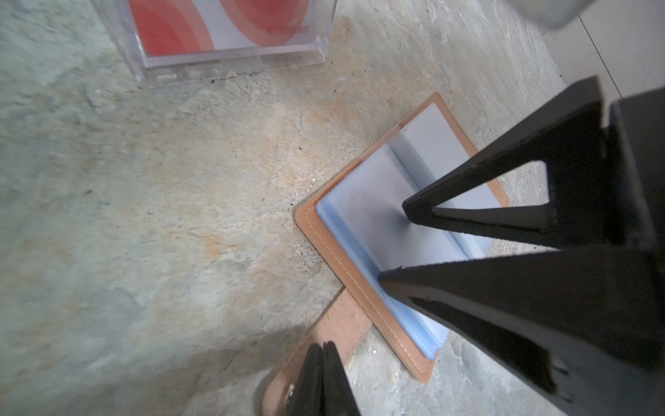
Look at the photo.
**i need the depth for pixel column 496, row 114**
24.6 centimeters.

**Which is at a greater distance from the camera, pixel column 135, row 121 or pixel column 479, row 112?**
Pixel column 479, row 112 sits farther back.

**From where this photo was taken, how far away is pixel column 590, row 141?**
Roughly 7.3 centimeters from the viewpoint.

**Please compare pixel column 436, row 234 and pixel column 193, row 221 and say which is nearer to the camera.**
That would be pixel column 193, row 221.

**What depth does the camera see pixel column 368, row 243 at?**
I'd estimate 11.9 centimeters.

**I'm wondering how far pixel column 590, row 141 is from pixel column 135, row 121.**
Estimated: 15.5 centimeters.

